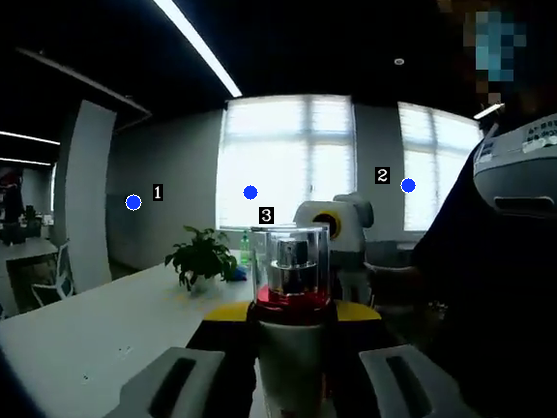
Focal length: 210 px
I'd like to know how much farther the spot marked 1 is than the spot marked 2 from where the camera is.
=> roughly 0.58 m
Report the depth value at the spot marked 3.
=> roughly 2.61 m
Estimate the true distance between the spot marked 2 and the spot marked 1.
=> roughly 4.12 m
